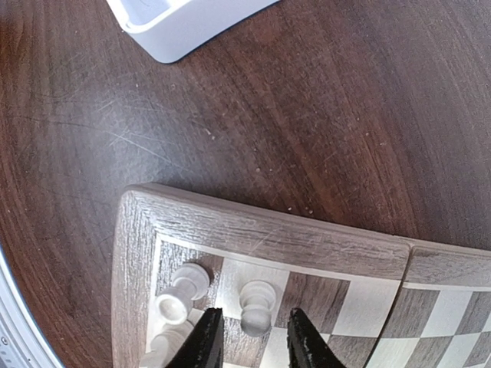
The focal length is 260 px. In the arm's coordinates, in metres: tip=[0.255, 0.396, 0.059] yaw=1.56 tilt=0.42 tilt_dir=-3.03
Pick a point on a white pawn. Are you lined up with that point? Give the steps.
White pawn: at (258, 295)
Spot straight below the gripper: (253, 321)
Error right in the image: about 0.002 m
Error up in the image: about 0.007 m
Image right, in the arm's axes = (cos(yaw), sin(yaw)) = (cos(1.56), sin(1.56)) = (0.011, 1.000)
Image up, in the arm's axes = (-sin(yaw), cos(yaw)) = (-1.000, 0.011)
Move = error right * image right + error up * image up = 0.002 * (0.011, 1.000) + 0.007 * (-1.000, 0.011) = (-0.007, 0.002) m
Target = tip + move = (0.255, 0.396) + (-0.007, 0.002) = (0.248, 0.398) m
Length of the move = sqrt((-0.007)^2 + 0.002^2) = 0.007 m
Lined up (within 0.02 m)? 0.007 < 0.02, so yes
